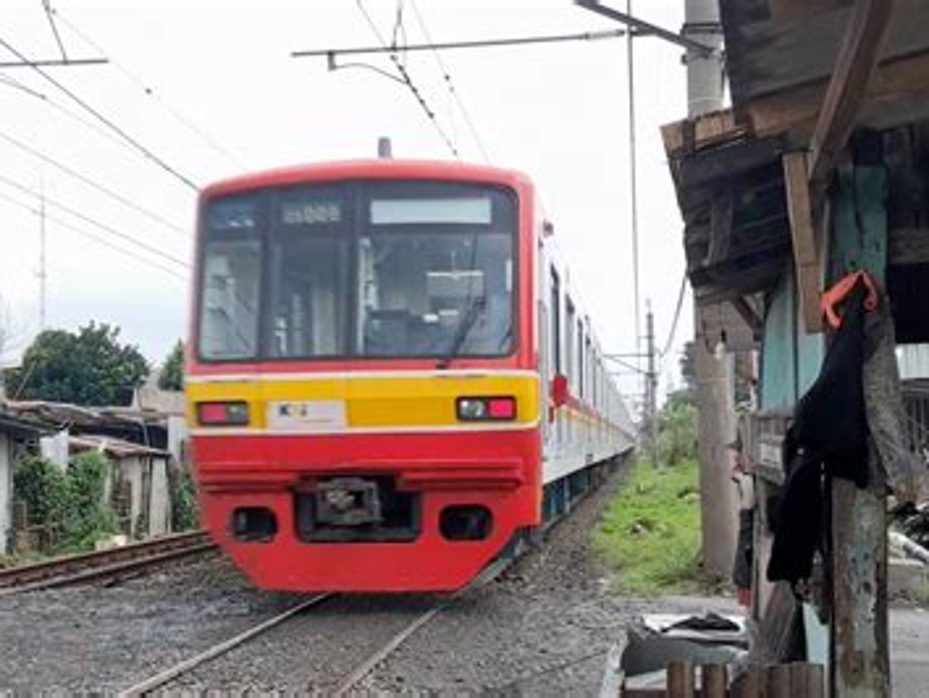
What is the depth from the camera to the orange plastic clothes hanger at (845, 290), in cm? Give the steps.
Edge pixels: (821, 314), (878, 284)
True size across the line of sight ≈ 17.6 cm
Size in pixels = √((878 − 821)² + (314 − 284)²) = 64 px
Focal length ≈ 1350 px
Distance from the camera = focal length × true size / size in pixels = 1350 × 17.6 / 64 = 371.3 cm
